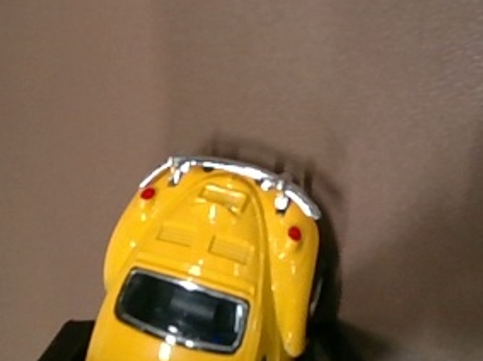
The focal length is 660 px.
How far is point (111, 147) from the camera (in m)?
0.17
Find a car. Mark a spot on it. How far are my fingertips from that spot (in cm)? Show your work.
Where the fingertips would meet: at (204, 350), depth ≈ 16.4 cm
Car: at (209, 322), depth ≈ 12.3 cm
Forward = object depth - fingertip depth = 12.3 - 16.4 = -4.1 cm
Right of the fingertips ≈ 0.3 cm
Down from the fingertips ≈ -2.1 cm
Straight-line distance = √(forward² + right² + down²) = √((-4.1)² + 0.3² + (-2.1)²) = 4.6 cm
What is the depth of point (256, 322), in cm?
12.4
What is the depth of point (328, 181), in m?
0.14
